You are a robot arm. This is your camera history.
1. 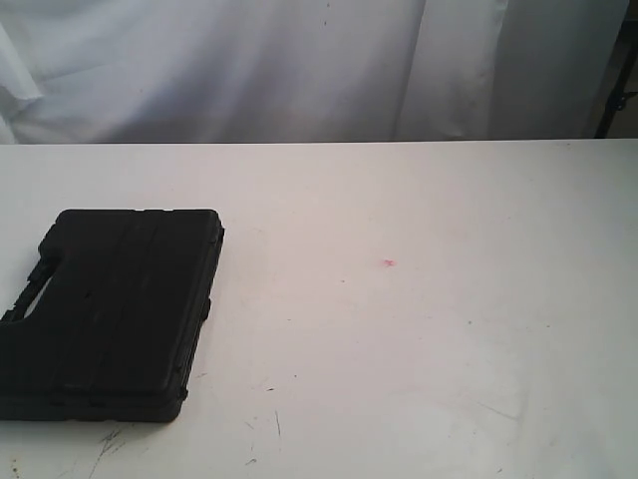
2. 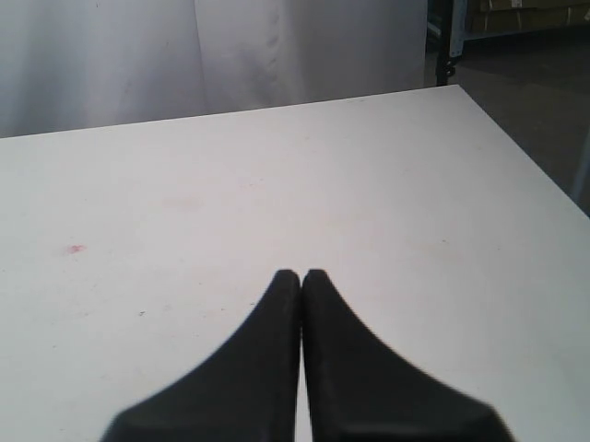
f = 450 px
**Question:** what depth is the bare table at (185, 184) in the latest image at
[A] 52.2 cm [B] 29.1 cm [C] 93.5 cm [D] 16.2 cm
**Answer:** A

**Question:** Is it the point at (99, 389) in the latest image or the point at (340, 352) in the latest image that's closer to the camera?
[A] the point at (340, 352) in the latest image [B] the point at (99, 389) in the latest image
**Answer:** A

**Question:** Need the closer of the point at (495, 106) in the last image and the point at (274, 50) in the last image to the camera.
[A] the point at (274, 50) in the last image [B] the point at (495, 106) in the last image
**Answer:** A

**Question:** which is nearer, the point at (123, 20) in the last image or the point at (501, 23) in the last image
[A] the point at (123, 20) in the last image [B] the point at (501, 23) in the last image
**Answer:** A

